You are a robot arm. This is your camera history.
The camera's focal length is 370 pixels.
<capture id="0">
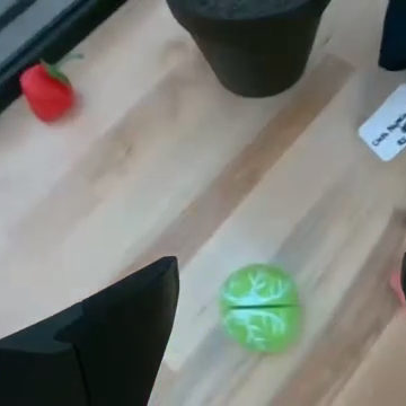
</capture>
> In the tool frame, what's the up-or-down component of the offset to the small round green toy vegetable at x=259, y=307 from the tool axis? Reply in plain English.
The vertical component of the small round green toy vegetable at x=259, y=307's offset from the gripper axis, in the wrist image, is 0.073 m down.
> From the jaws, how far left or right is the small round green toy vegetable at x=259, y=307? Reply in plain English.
The side-to-side move that centers the gripper on the small round green toy vegetable at x=259, y=307 is 0.007 m left.
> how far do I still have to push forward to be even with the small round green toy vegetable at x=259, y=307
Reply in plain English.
The approach-axis offset between the TCP and the small round green toy vegetable at x=259, y=307 is 0.084 m.
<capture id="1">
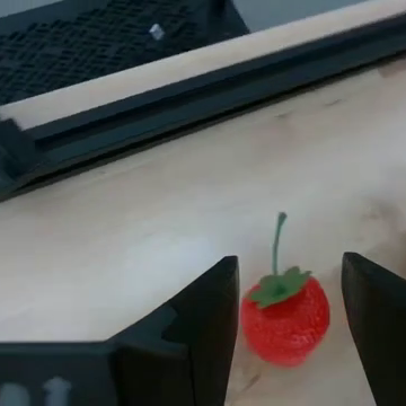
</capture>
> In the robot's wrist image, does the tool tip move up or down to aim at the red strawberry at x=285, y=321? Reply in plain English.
To be aimed dead at the red strawberry at x=285, y=321, I should move in my camera view down.
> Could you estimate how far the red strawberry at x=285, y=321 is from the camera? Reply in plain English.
Measured from the camera, the red strawberry at x=285, y=321 is 0.137 m away.
